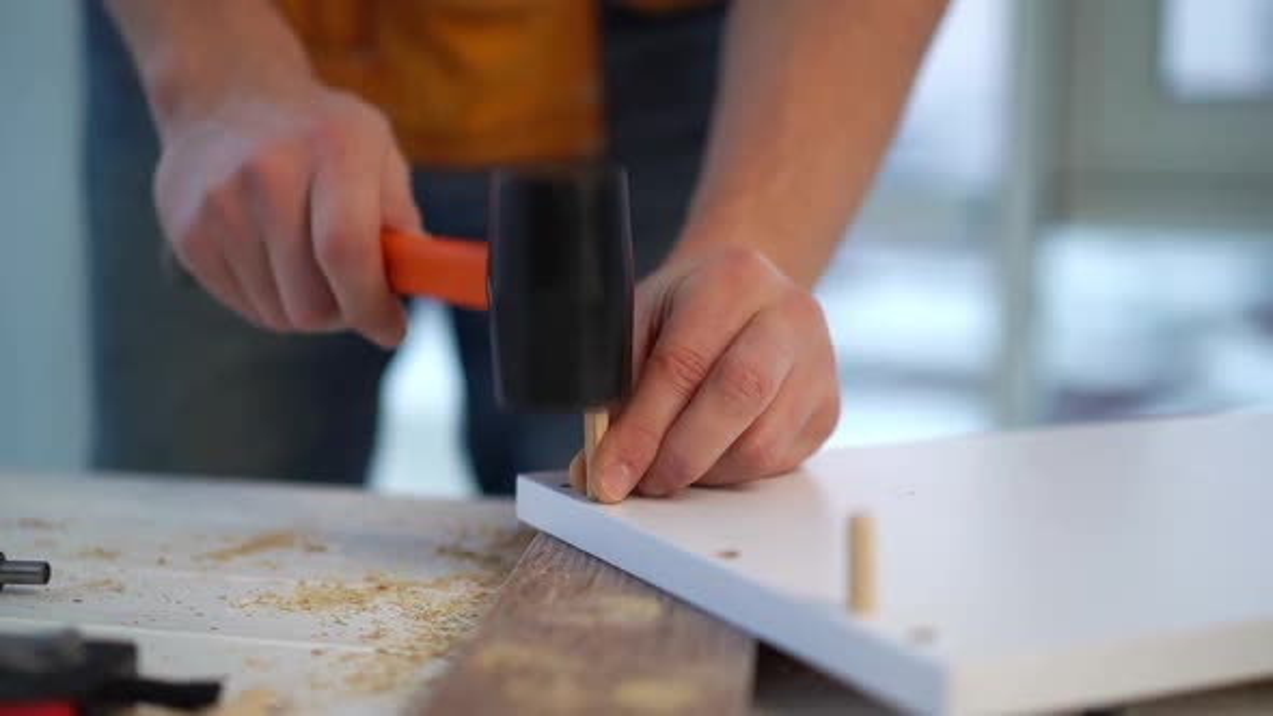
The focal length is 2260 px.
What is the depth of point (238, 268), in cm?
94.5
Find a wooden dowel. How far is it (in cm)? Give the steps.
Location: (861, 563)
Endpoints: (861, 514), (861, 615)
Apparent span = 615 - 514 = 101 px
Physical span ~ 3.1 cm
Distance from the camera = focal length * physical span / apparent span = 2260 * 3.1 / 101 = 69.4 cm
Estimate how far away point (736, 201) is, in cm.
97.6
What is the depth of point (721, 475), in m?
0.854
